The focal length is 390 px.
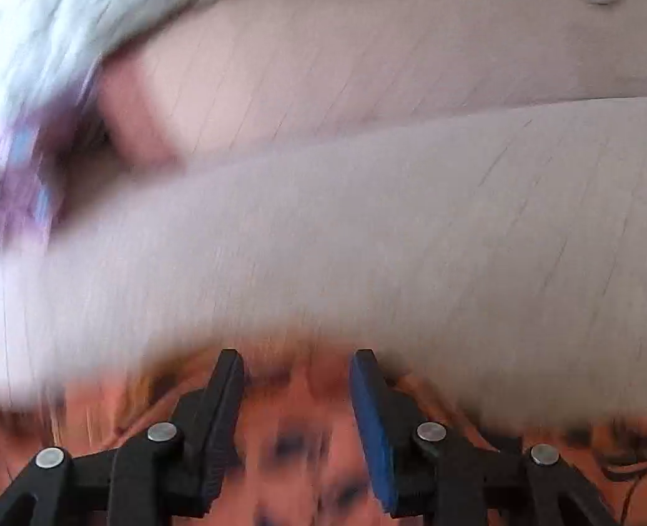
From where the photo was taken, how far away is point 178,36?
30.1 centimetres

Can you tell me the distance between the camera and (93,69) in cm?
32.1

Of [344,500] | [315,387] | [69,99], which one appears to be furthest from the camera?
[69,99]

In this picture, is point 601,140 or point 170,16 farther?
point 170,16

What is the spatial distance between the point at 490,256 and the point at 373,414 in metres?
0.144

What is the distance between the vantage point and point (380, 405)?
0.090 meters

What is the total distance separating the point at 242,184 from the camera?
0.991 ft

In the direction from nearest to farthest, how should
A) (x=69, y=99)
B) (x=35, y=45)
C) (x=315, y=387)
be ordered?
(x=315, y=387), (x=35, y=45), (x=69, y=99)

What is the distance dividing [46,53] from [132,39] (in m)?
0.092

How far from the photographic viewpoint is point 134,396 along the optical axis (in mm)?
186

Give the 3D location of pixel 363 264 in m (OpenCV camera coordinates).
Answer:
(0.023, 0.001, 0.222)

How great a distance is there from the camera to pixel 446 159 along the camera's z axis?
0.260m

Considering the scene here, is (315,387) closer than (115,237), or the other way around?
(315,387)

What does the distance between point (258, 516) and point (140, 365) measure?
0.121m

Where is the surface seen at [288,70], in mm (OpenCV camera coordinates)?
(-29, -175, 319)

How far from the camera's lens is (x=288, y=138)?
0.333 m

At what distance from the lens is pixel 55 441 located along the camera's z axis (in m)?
0.182

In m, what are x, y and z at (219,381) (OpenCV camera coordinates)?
(-0.028, 0.032, 0.098)

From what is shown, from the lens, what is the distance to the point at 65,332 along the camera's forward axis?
24.7cm

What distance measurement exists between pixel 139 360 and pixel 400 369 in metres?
0.155

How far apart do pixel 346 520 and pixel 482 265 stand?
0.146 m

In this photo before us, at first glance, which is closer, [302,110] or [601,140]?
[601,140]

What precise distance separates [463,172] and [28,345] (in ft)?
1.212
